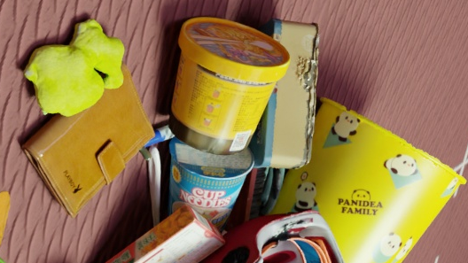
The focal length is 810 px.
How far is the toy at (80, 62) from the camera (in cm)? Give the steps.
Endpoints: (35, 95), (122, 42)
True size ~ 9.3 cm
Size in pixels = sqrt((122 - 35)**2 + (95 - 42)**2) = 102 px
Distance = focal length * true size / size in pixels = 810 * 9.3 / 102 = 73.9 cm
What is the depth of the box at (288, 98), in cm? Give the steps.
Endpoints: (293, 22), (278, 168)
True size ~ 17.0 cm
Size in pixels = sqrt((293 - 278)**2 + (168 - 22)**2) = 147 px
Distance = focal length * true size / size in pixels = 810 * 17.0 / 147 = 93.7 cm
